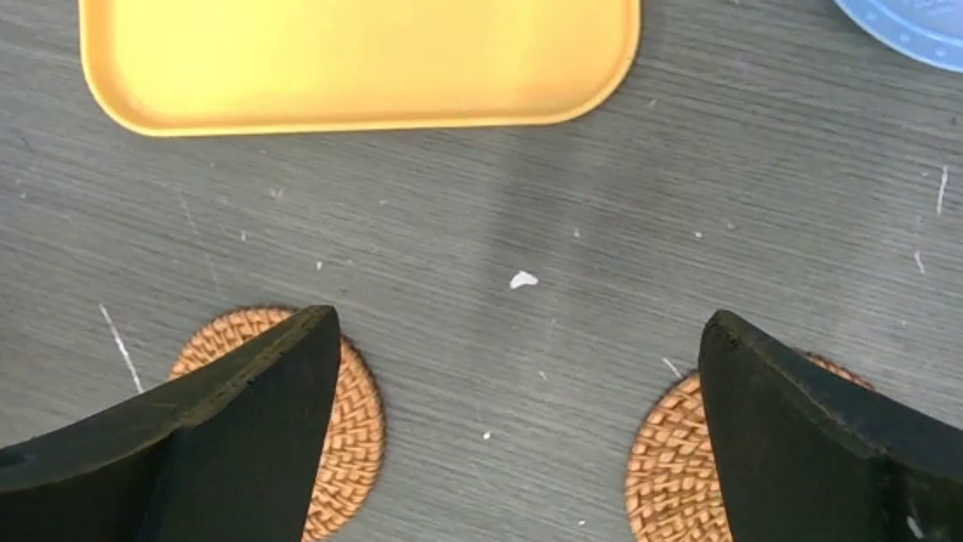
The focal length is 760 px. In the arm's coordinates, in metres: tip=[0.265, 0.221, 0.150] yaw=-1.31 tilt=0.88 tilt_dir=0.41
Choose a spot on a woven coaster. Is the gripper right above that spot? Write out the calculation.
Woven coaster: at (350, 460)
Where the gripper would land: (583, 280)
Gap right in the picture: about -0.093 m
Gap up in the picture: about -0.073 m
Picture right, in the arm's axes = (cos(yaw), sin(yaw)) = (cos(-1.31), sin(-1.31)) = (0.258, -0.966)
Picture up, in the arm's axes = (-sin(yaw), cos(yaw)) = (0.966, 0.258)
Move = gap right * picture right + gap up * picture up = -0.093 * (0.258, -0.966) + (-0.073) * (0.966, 0.258) = (-0.095, 0.071) m
Target = tip + move = (0.265, 0.221) + (-0.095, 0.071) = (0.170, 0.292) m
Distance to move = sqrt((-0.095)^2 + 0.071^2) = 0.119 m
Lined up (within 0.02 m)? 0.119 >= 0.02, so no
